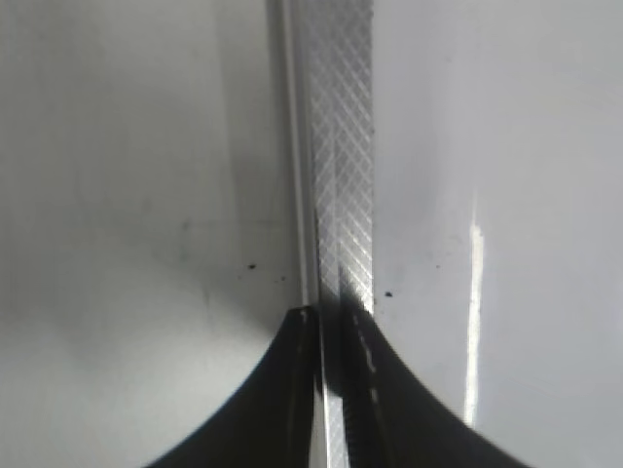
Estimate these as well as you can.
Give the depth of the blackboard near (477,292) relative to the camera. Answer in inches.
5.1 in
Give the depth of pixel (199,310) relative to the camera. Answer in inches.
4.4 in
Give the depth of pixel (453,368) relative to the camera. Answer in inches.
5.4 in
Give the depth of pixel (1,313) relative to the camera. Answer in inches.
3.9 in
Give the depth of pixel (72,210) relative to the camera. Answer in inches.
3.8 in
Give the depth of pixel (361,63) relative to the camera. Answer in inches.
3.9 in
